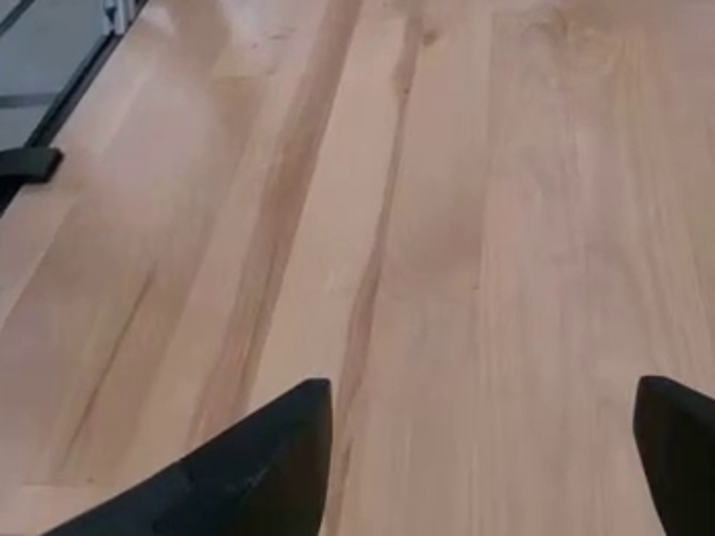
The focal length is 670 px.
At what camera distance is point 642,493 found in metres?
0.22

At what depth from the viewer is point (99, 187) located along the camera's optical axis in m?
0.40

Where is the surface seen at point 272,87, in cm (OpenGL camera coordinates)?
(-5.3, 11.5, -43.4)

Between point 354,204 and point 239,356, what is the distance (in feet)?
0.33

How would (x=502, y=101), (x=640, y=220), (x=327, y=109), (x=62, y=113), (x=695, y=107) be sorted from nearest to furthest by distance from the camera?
(x=640, y=220) → (x=695, y=107) → (x=502, y=101) → (x=327, y=109) → (x=62, y=113)

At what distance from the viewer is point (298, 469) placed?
8.5 centimetres

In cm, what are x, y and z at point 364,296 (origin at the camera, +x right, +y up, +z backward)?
(0.4, -1.3, -30.3)

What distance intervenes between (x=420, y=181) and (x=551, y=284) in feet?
0.32

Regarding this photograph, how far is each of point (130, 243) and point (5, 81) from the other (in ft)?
7.56

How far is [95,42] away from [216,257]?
284 mm

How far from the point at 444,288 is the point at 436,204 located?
55 millimetres

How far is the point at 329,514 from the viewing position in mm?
239

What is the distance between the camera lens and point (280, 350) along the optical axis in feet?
0.96

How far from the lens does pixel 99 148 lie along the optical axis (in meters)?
0.43

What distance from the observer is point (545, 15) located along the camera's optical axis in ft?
1.40

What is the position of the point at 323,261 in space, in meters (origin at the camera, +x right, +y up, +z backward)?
(-0.015, 0.003, -0.323)

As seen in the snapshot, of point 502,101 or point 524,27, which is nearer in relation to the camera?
point 502,101

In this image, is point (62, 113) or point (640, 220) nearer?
point (640, 220)

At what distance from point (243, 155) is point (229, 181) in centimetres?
2.2

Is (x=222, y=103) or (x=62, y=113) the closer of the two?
(x=222, y=103)

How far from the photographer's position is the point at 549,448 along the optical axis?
237 millimetres

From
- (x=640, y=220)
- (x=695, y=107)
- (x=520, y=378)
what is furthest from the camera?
(x=695, y=107)

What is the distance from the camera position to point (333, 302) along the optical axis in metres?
0.30
